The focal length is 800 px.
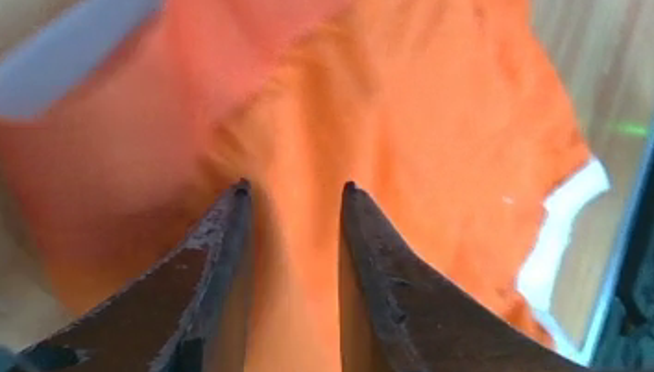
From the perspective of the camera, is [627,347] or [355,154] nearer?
[355,154]

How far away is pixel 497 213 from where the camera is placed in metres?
0.27

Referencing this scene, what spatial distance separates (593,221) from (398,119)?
0.20 meters

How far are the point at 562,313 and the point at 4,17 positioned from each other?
0.29 meters

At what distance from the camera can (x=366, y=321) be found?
0.09 metres

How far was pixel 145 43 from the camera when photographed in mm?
132

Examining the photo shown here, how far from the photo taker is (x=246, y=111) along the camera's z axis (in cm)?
15.8

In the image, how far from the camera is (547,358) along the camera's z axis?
7.9cm

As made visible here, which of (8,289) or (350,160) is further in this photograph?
(350,160)

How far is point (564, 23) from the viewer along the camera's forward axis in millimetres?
315

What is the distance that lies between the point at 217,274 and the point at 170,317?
0.046ft

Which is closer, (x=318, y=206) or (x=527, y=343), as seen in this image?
(x=527, y=343)

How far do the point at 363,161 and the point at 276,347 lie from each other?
0.05 meters

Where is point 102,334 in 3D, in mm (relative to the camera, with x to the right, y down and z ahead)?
(-23, 15, 81)

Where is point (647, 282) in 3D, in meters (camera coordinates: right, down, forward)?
(0.166, 0.049, 0.426)

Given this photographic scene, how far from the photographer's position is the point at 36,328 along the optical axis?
149 mm

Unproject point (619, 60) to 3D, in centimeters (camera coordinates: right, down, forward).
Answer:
(13.6, -5.9, 37.0)

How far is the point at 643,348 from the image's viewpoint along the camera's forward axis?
44.3cm

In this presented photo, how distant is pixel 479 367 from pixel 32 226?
0.09 metres

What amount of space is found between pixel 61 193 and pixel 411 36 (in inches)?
4.25

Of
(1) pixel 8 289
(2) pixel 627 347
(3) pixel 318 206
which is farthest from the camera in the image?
(2) pixel 627 347

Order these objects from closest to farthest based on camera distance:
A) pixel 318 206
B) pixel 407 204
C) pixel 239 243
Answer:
pixel 239 243
pixel 318 206
pixel 407 204

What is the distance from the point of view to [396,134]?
0.21m
